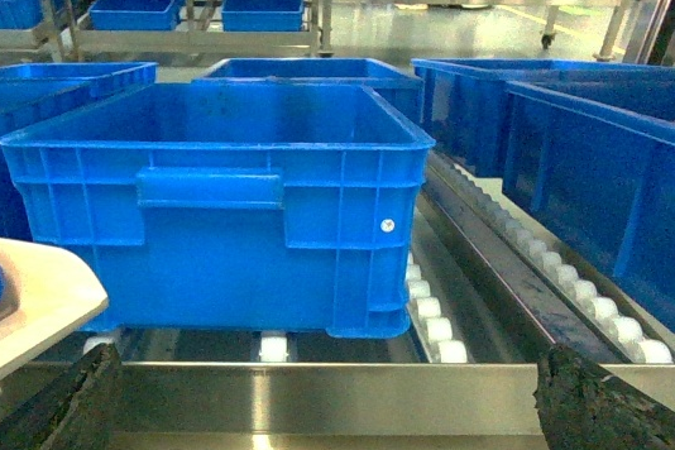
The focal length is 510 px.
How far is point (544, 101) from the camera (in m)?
0.639
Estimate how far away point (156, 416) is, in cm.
38.0
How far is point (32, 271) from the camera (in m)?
0.290
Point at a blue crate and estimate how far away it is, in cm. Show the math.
Location: (221, 205)
Edges: (24, 201), (413, 213)
Span in pixels = sqrt((413 - 24)^2 + (213 - 201)^2) = 389 px
Physical span ≈ 29.4 cm
Distance = focal length * physical span / span in pixels = 510 * 29.4 / 389 = 38.5 cm
